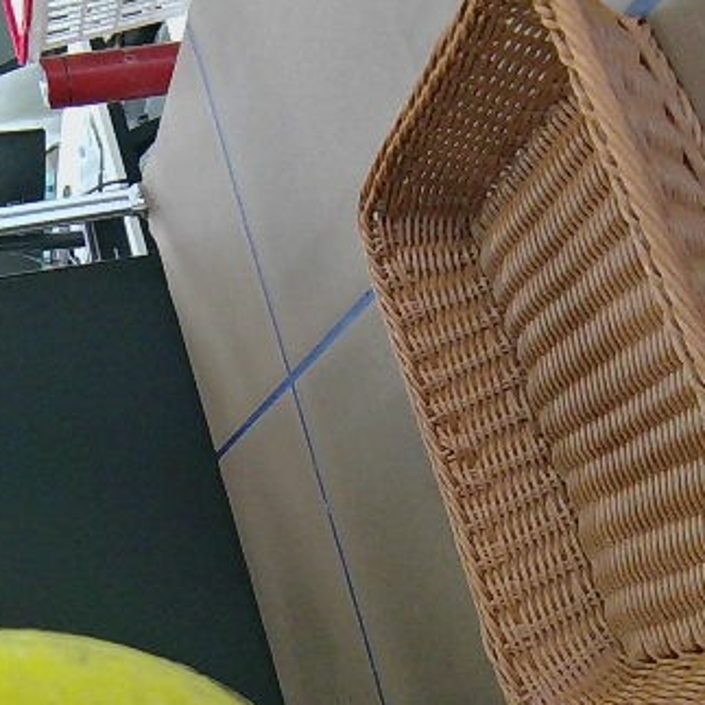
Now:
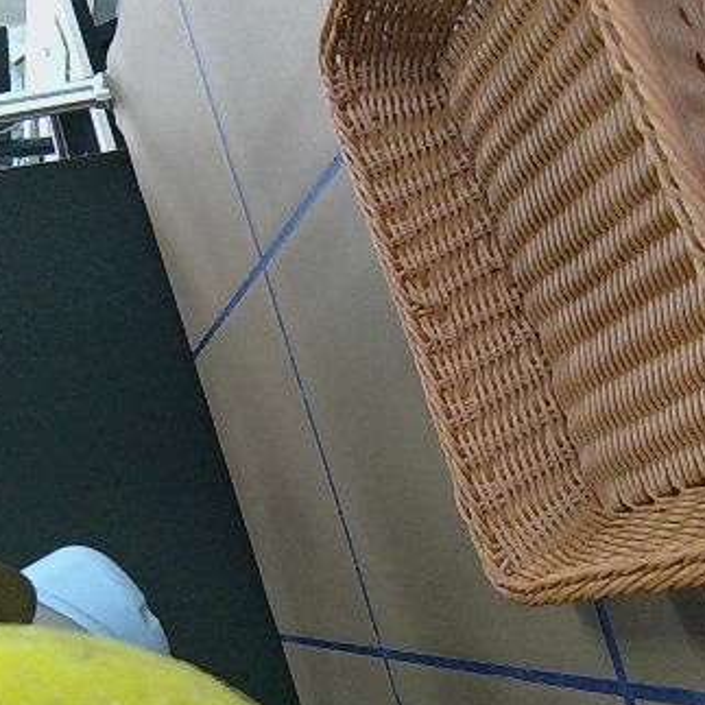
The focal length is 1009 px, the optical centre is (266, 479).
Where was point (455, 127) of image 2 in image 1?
[486, 284]
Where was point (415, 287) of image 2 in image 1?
[446, 432]
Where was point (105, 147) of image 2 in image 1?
[137, 251]
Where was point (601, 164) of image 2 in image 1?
[626, 335]
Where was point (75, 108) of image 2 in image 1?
[109, 215]
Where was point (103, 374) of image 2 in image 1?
[128, 471]
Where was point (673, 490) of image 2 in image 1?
[696, 647]
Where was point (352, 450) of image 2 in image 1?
[375, 566]
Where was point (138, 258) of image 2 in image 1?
[166, 359]
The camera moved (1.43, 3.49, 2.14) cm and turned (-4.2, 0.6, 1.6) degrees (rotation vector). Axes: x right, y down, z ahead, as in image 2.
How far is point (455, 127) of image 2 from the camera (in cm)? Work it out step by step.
Match in image 1: (486, 284)
Lens distortion: small
Corrected for the turn = (486, 284) rotated by (4.2, -0.6, -1.6) degrees = (472, 200)
Parallax in y = 200 - 127 = 73 px
Pixels from centre = 200 - 479 = -279 px
Depth = (focal length · move down - pixels from centre · move ahead) / parallax = (1009 · 3.49 - (-279) · 2.14) / 73 = (3521.41 - (-597.06)) / 73 = 4118.47 / 73 = 56.4 cm
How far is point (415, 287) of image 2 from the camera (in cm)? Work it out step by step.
Match in image 1: (446, 432)
Lens distortion: small
Corrected for the turn = (446, 432) rotated by (4.2, -0.6, -1.6) degrees = (434, 353)
Parallax in y = 353 - 287 = 66 px
Pixels from centre = 353 - 479 = -126 px
Depth = (focal length · move down - pixels from centre · move ahead) / parallax = (1009 · 3.49 - (-126) · 2.14) / 66 = (3521.41 - (-269.64)) / 66 = 3791.05 / 66 = 57.4 cm
